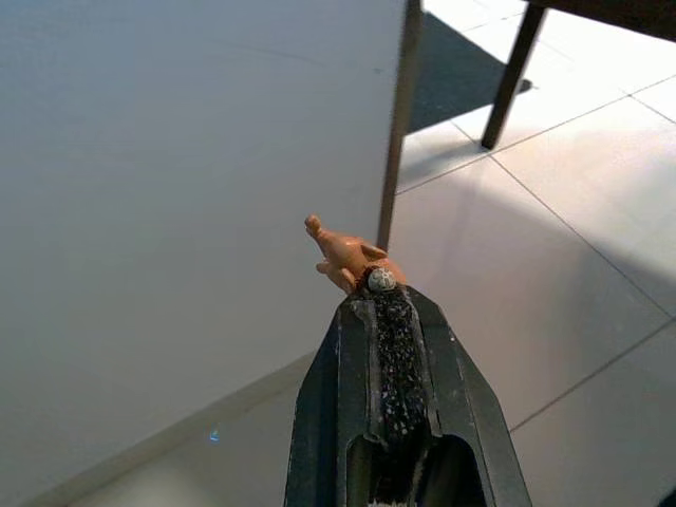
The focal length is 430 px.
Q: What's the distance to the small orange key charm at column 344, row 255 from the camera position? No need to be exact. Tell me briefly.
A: Its depth is about 4 inches.
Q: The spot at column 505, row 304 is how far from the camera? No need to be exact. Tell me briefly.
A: 33 inches.
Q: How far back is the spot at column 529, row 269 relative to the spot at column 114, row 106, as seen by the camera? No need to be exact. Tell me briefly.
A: by 24 inches
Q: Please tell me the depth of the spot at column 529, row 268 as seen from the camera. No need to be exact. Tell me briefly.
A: Looks like 35 inches.
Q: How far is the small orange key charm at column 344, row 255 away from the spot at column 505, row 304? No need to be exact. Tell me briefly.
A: The distance is about 32 inches.
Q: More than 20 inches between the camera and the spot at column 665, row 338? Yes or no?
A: Yes
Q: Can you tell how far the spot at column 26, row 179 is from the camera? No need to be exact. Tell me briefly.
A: The spot at column 26, row 179 sits about 11 inches away.
